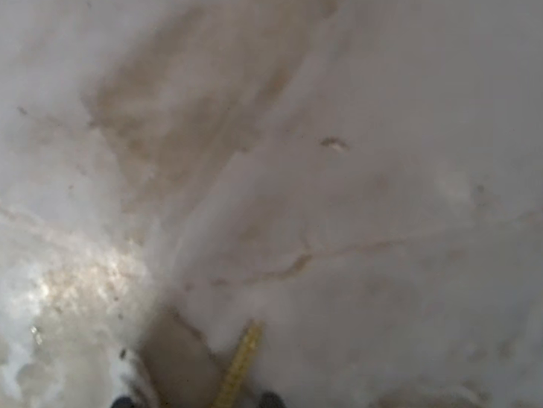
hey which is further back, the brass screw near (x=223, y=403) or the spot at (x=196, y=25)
The brass screw near (x=223, y=403).

